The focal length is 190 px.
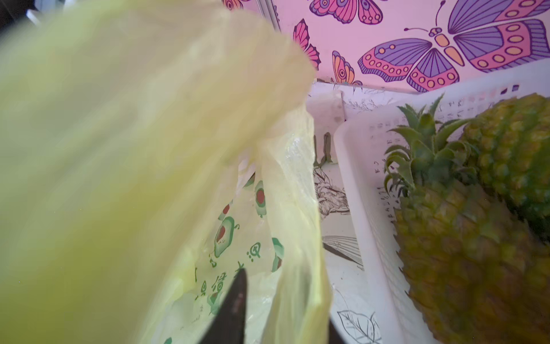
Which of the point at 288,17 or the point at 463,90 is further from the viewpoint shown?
the point at 288,17

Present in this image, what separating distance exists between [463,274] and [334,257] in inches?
5.88

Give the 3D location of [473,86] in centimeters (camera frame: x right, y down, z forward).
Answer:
(25.0, -9.4, 23.6)

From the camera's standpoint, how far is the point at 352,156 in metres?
0.26

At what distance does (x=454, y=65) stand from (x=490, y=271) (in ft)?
1.28

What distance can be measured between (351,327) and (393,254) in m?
0.09

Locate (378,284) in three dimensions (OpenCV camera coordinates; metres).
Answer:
(0.085, 0.084, 0.150)

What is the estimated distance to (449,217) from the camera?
16.1 centimetres

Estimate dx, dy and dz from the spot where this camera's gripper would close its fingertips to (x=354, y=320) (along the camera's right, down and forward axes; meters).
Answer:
(0.097, 0.112, 0.128)

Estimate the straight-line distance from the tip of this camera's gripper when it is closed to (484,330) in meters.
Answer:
0.15

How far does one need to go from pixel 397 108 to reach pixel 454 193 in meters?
0.13

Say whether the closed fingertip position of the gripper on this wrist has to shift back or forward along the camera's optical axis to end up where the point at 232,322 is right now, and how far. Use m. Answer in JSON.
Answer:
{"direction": "back", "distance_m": 0.031}

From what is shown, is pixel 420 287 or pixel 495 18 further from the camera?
pixel 495 18

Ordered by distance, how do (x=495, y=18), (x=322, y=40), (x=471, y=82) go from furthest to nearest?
(x=322, y=40) > (x=495, y=18) > (x=471, y=82)

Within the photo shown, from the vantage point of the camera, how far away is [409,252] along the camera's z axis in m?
0.18

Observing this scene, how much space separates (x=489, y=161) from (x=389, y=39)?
1.112 ft

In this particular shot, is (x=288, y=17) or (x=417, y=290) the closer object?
(x=417, y=290)

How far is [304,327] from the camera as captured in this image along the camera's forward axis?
0.244 feet

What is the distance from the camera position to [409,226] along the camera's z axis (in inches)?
7.36

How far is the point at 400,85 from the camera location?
0.46 meters

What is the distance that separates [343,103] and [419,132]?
0.927ft

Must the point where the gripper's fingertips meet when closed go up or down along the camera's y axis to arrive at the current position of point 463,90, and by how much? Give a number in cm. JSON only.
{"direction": "up", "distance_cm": 14.0}

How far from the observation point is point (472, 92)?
0.24 metres

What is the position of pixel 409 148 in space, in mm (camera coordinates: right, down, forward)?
(161, -22, 224)

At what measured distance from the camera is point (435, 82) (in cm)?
40.3

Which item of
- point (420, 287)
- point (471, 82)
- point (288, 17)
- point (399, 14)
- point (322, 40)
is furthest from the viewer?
point (288, 17)

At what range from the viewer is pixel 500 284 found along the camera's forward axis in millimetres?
128
